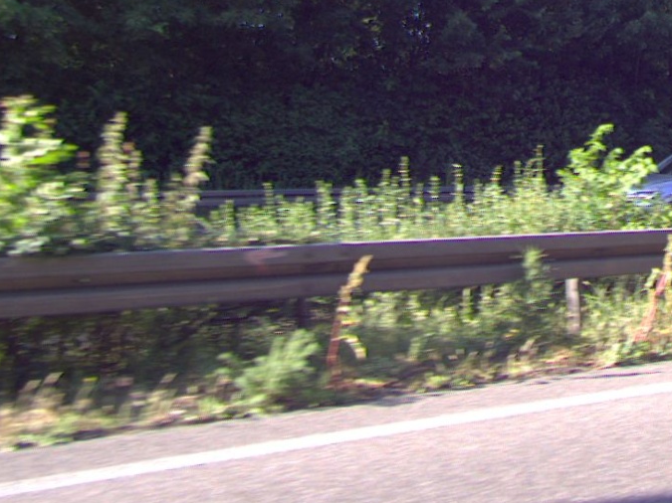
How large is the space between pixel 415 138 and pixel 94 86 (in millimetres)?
7704

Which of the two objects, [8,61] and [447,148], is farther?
[447,148]

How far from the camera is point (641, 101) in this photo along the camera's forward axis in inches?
1092

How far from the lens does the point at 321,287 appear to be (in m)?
6.04

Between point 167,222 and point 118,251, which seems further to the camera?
point 167,222

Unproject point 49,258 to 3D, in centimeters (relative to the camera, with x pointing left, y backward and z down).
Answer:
(143, -547, 2)

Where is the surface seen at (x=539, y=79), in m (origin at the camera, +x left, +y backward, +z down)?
(-5.52, -26.08, -4.48)

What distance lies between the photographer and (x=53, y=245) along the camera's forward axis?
5.55 m

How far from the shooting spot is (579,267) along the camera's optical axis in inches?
262

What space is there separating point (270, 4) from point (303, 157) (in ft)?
12.1

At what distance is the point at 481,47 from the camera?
79.2ft

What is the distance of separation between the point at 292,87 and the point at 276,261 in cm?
1825

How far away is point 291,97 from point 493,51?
5.05m

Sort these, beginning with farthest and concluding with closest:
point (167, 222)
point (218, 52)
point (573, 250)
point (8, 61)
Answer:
1. point (218, 52)
2. point (8, 61)
3. point (573, 250)
4. point (167, 222)

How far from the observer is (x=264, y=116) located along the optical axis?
927 inches

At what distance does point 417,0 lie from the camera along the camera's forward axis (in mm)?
23955

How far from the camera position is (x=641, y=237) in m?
6.72

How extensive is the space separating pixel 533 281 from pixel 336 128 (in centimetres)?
1795

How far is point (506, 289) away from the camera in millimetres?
7518

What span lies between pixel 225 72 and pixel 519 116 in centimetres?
765

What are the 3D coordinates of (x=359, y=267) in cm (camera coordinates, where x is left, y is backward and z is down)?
(-16, -615, 9)

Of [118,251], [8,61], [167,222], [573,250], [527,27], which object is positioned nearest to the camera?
[118,251]
